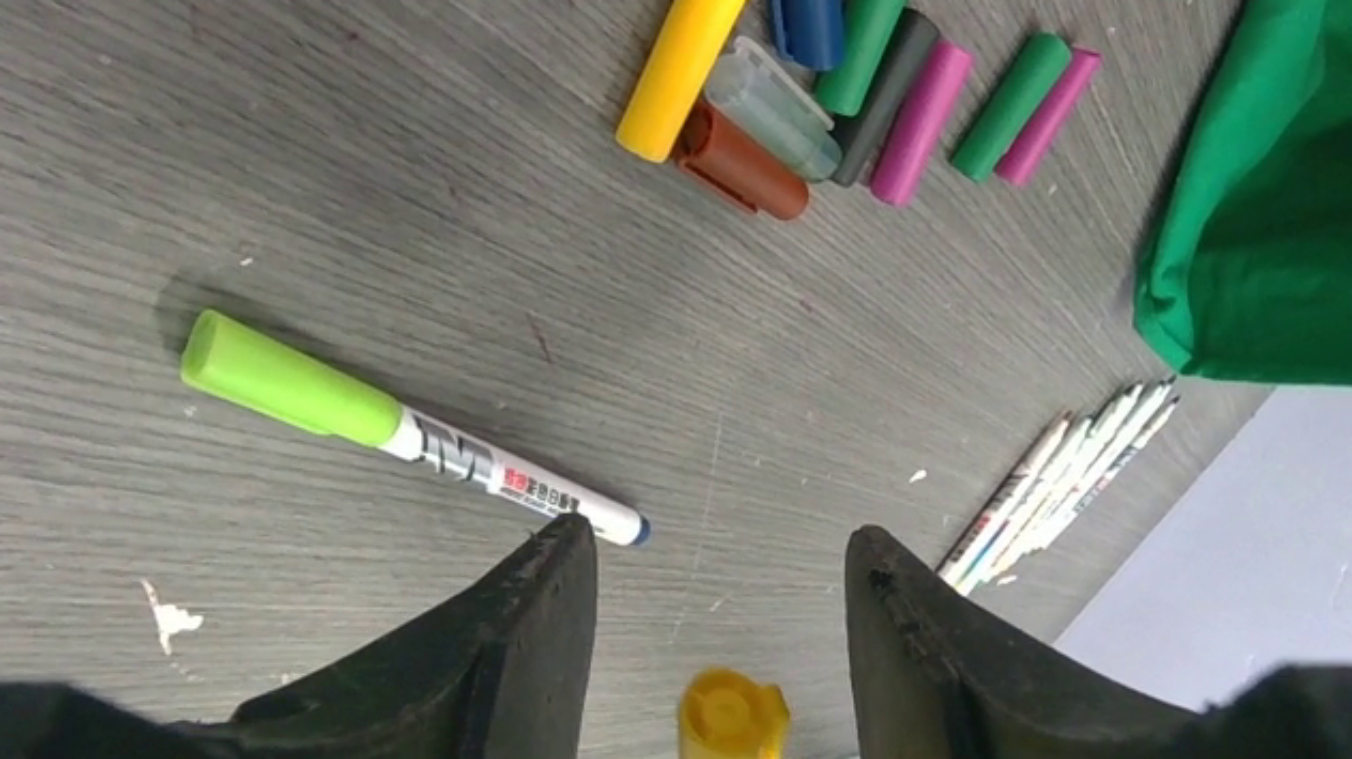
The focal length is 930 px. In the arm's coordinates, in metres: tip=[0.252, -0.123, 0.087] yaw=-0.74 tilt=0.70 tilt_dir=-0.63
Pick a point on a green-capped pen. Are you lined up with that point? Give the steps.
Green-capped pen: pixel (242, 368)
Going straight down, the gripper lands at: (486, 307)
Error right in the image ≈ -0.047 m
Error up in the image ≈ 0.017 m, ignoring height (the point only appears below the landing spot because of the viewpoint)
Image right, in the arm's axes = (cos(yaw), sin(yaw)) = (cos(-0.74), sin(-0.74)) = (0.738, -0.674)
Image up, in the arm's axes = (-sin(yaw), cos(yaw)) = (0.674, 0.738)
Move = error right * image right + error up * image up = -0.047 * (0.738, -0.674) + 0.017 * (0.674, 0.738) = (-0.023, 0.044) m
New position = tip + move = (0.252, -0.123) + (-0.023, 0.044) = (0.229, -0.079) m
Distance to move = sqrt((-0.023)^2 + 0.044^2) = 0.050 m
Lined up (within 0.02 m)? 0.050 >= 0.02, so no
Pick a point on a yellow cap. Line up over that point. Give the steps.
Yellow cap: pixel (734, 710)
Going straight down, the gripper lands at: (486, 307)
Error right in the image ≈ -0.021 m, ignoring height (the point only appears right of the landing spot because of the viewpoint)
Error up in the image ≈ 0.009 m, ignoring height (the point only appears below the landing spot because of the viewpoint)
Image right, in the arm's axes = (cos(yaw), sin(yaw)) = (cos(-0.74), sin(-0.74)) = (0.738, -0.674)
Image up, in the arm's axes = (-sin(yaw), cos(yaw)) = (0.674, 0.738)
Move = error right * image right + error up * image up = -0.021 * (0.738, -0.674) + 0.009 * (0.674, 0.738) = (-0.009, 0.021) m
New position = tip + move = (0.252, -0.123) + (-0.009, 0.021) = (0.243, -0.102) m
Distance to move = sqrt((-0.009)^2 + 0.021^2) = 0.023 m
Already lined up (within 0.02 m)? 0.023 >= 0.02, so no
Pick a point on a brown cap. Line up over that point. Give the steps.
Brown cap: pixel (721, 157)
Going straight down, the gripper lands at: (486, 307)
Error right in the image ≈ 0.051 m
Error up in the image ≈ 0.021 m
Image right, in the arm's axes = (cos(yaw), sin(yaw)) = (cos(-0.74), sin(-0.74)) = (0.738, -0.674)
Image up, in the arm's axes = (-sin(yaw), cos(yaw)) = (0.674, 0.738)
Move = error right * image right + error up * image up = 0.051 * (0.738, -0.674) + 0.021 * (0.674, 0.738) = (0.052, -0.019) m
New position = tip + move = (0.252, -0.123) + (0.052, -0.019) = (0.304, -0.142) m
Distance to move = sqrt(0.052^2 + (-0.019)^2) = 0.055 m
Already lined up (within 0.02 m)? 0.055 >= 0.02, so no
